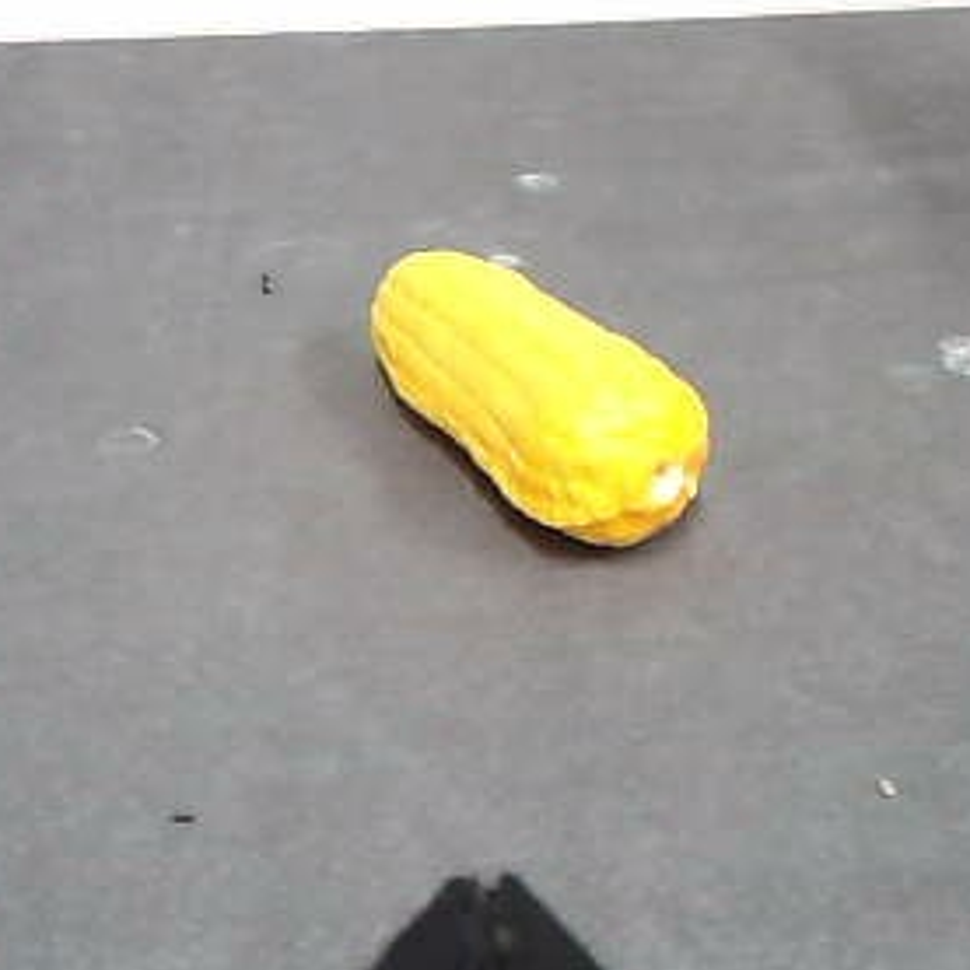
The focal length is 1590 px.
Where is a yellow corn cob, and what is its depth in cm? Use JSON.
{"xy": [583, 428], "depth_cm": 34.9}
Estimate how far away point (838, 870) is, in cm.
28.6
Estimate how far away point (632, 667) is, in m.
0.335
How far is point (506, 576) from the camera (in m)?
0.364
